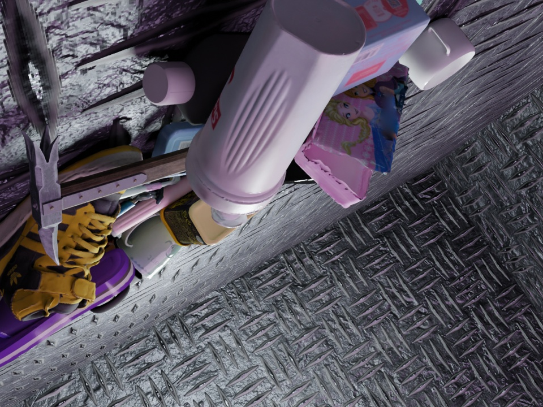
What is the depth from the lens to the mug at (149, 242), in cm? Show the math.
Edges: (139, 277), (182, 247)
Real size parallel to the image plane ~ 8.4 cm
Apparent size = sqrt((182 - 139)**2 + (277 - 247)**2) = 52 px
Focal length ~ 520 px
Depth = focal length * real size / apparent size = 520 * 8.4 / 52 = 84.0 cm
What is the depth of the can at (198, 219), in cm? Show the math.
Edges: (169, 204), (216, 244)
Real size parallel to the image plane ~ 9.1 cm
Apparent size = sqrt((216 - 169)**2 + (244 - 204)**2) = 62 px
Depth = focal length * real size / apparent size = 520 * 9.1 / 62 = 76.3 cm
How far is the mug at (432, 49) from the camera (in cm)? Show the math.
Edges: (409, 77), (463, 32)
Real size parallel to the image plane ~ 10.5 cm
Apparent size = sqrt((463 - 409)**2 + (77 - 32)**2) = 70 px
Depth = focal length * real size / apparent size = 520 * 10.5 / 70 = 78.0 cm
